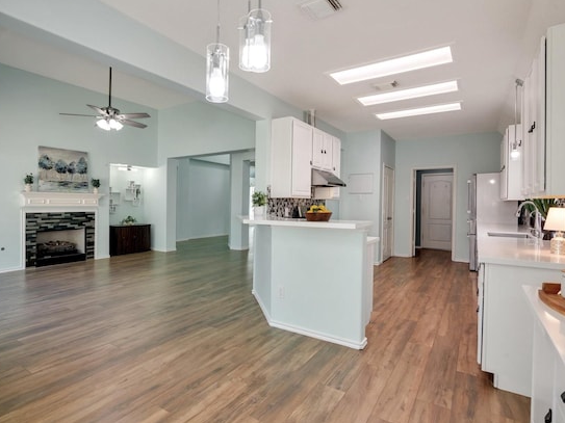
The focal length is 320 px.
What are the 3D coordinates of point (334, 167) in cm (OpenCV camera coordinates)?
(87, -74, 552)

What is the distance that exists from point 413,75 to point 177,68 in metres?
2.76

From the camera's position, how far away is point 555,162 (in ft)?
5.88

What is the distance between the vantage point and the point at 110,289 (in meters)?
4.51

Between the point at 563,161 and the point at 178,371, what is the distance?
2.78 meters

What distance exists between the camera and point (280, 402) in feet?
6.89

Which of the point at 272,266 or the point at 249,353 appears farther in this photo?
the point at 272,266

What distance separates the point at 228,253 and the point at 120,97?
4.28 metres

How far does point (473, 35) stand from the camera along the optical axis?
3.04m

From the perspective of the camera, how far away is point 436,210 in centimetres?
920

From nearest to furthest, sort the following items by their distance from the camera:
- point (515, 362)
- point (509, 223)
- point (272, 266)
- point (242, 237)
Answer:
point (515, 362) → point (272, 266) → point (509, 223) → point (242, 237)

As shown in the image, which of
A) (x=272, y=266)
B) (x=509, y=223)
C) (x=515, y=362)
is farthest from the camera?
(x=509, y=223)

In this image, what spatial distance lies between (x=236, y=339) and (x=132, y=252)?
555cm

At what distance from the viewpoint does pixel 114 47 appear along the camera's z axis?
2.58 metres

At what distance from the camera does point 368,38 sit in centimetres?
311

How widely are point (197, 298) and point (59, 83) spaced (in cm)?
513

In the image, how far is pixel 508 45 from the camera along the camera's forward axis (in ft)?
10.5

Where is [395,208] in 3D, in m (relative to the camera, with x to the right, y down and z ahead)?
(2.73, -0.08, 7.97)

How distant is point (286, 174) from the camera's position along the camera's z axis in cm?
438

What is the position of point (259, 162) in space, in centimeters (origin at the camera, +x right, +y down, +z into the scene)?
(-33, -69, 456)

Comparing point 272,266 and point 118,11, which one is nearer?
point 118,11

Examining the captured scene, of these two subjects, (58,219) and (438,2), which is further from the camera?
(58,219)

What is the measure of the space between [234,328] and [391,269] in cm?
399
